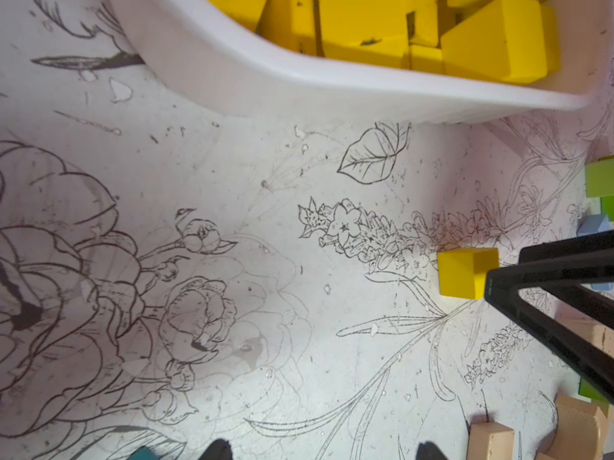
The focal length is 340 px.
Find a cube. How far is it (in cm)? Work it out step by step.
Pixel: (466, 263)
Opposite edges: (468, 248), (468, 298)
Apparent span = 298 − 248 = 50 px
Real span ≈ 2.7 cm
Distance = focal length × real span ÷ apparent span = 340 × 2.7 ÷ 50 = 18.4 cm
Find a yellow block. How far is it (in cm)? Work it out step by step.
Pixel: (286, 27)
Opposite edges: (261, 16), (314, 13)
Apparent span = √((314 − 261)² + (16 − 13)²) = 53 px
Real span ≈ 2.0 cm
Distance = focal length × real span ÷ apparent span = 340 × 2.0 ÷ 53 = 12.8 cm
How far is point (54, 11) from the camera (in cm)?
11.2
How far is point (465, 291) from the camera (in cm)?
19.7
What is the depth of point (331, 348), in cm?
17.1
